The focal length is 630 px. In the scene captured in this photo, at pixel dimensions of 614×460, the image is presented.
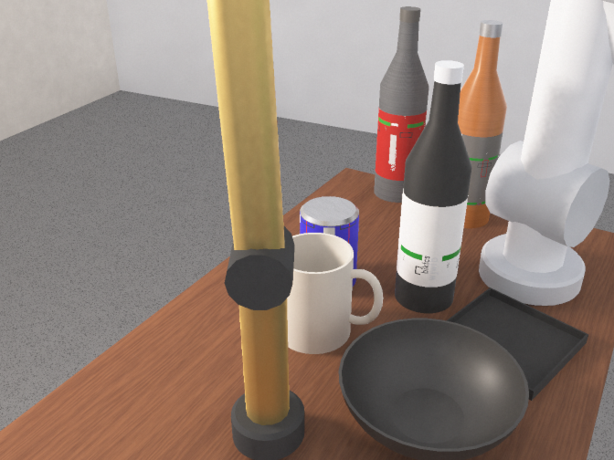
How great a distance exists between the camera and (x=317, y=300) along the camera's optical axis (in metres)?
0.682

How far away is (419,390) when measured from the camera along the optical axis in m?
0.663

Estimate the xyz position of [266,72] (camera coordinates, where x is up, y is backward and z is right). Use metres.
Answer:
(0.106, -0.428, -0.027)

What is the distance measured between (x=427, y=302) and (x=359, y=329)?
91mm

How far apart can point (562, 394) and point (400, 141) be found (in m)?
0.471

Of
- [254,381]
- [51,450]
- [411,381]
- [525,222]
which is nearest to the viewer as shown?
[254,381]

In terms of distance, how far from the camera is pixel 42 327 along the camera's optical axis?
6.686 feet

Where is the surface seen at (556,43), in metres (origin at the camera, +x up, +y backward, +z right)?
(0.202, -0.674, 0.270)

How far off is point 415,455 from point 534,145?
391 millimetres

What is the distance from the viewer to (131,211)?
8.863ft

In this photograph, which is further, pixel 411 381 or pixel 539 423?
pixel 411 381

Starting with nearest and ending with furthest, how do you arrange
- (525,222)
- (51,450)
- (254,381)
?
(254,381) < (51,450) < (525,222)

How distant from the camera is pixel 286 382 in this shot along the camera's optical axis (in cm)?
57.4

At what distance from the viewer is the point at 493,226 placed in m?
0.971

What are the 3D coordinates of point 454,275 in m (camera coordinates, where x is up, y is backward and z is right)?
(-0.056, -0.772, 0.181)

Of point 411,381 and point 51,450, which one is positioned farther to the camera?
point 411,381

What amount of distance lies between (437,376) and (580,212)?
10.43 inches

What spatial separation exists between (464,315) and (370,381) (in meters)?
0.182

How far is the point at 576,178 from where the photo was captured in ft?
2.358

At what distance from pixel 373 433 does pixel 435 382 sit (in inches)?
5.47

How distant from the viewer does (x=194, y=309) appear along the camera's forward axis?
2.601ft

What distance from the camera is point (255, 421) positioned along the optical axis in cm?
58.5
